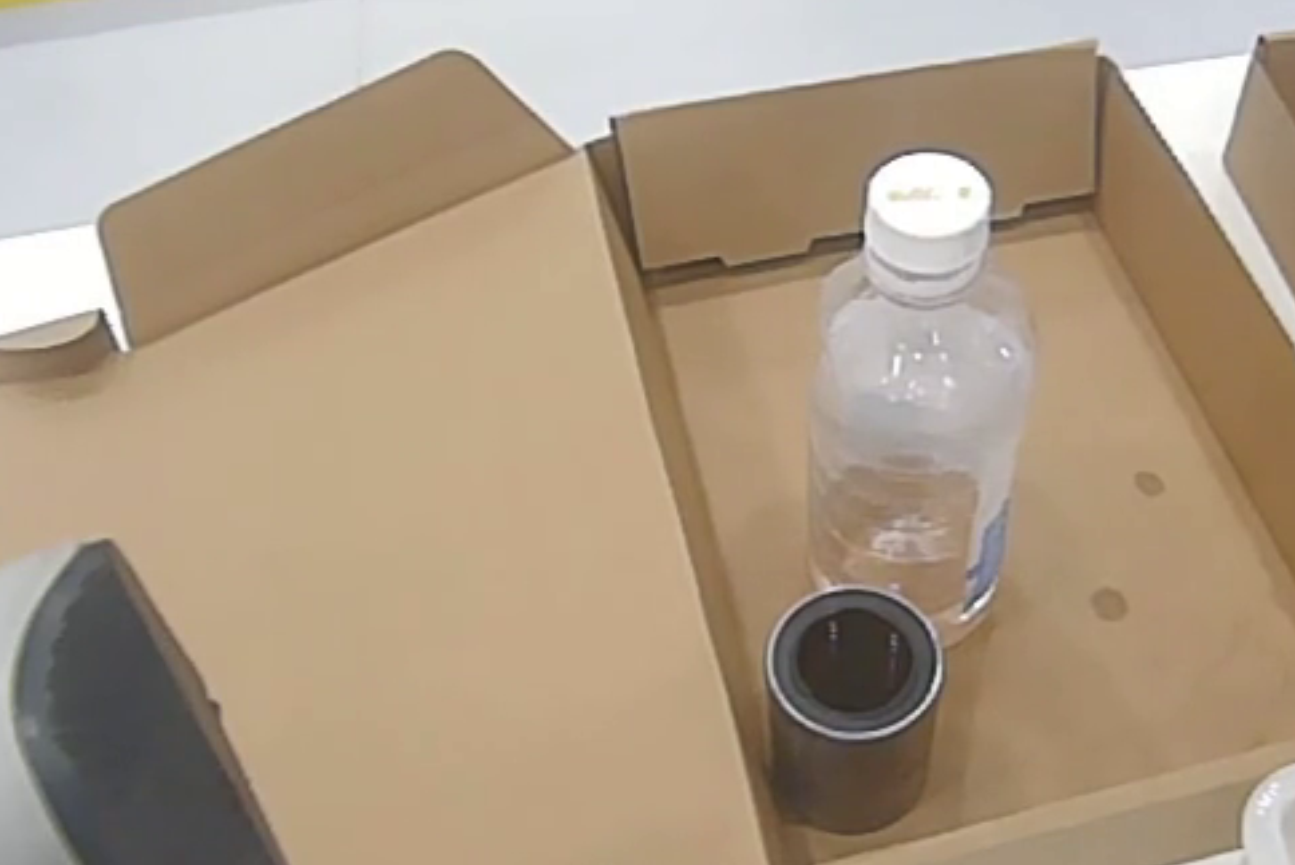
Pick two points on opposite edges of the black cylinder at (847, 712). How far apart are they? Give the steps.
True span ~ 4.7 cm
Edges: (769, 712), (940, 712)
Span in pixels = 940 - 769 = 171 px
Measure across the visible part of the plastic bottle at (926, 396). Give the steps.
True span ~ 5.9 cm
Edges: (812, 384), (1027, 407)
Span in pixels = sqrt((1027 - 812)**2 + (407 - 384)**2) = 216 px
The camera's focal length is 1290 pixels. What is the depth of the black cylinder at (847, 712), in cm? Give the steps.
Depth = focal length * true span / span in pixels = 1290 * 4.7 / 171 = 35.5 cm
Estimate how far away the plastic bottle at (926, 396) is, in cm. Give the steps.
Depth = focal length * true span / span in pixels = 1290 * 5.9 / 216 = 35.2 cm
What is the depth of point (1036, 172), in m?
0.548
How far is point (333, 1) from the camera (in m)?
2.117
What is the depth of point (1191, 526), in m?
0.475
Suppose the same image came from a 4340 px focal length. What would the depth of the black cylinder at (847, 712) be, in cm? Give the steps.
Depth = focal length * true span / span in pixels = 4340 * 4.7 / 171 = 119.3 cm
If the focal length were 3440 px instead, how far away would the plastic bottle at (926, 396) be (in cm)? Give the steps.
Depth = focal length * true span / span in pixels = 3440 * 5.9 / 216 = 94.0 cm
